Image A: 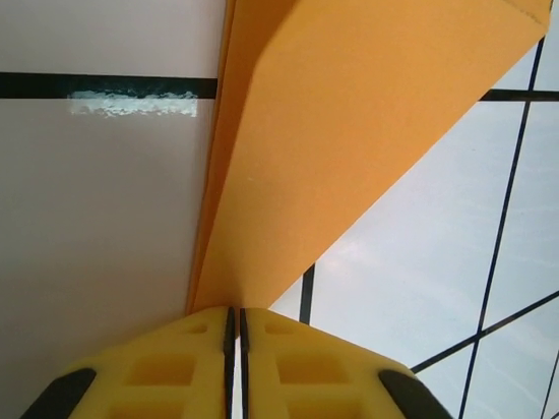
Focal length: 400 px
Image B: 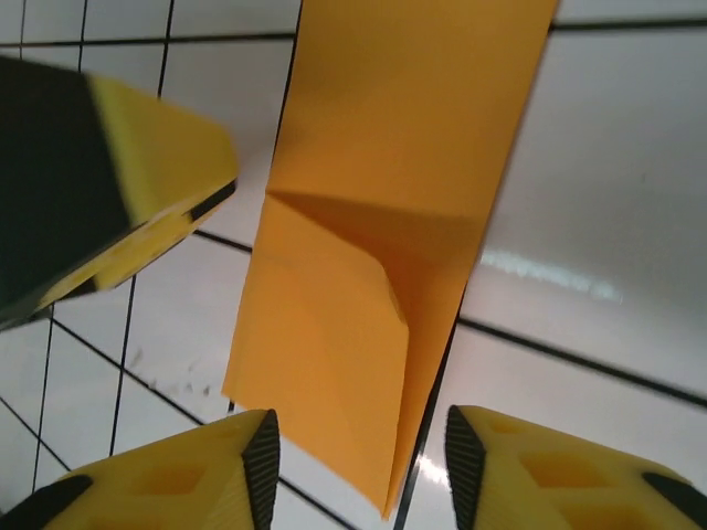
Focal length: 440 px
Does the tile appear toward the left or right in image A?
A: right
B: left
A
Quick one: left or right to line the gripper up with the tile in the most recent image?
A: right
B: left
A
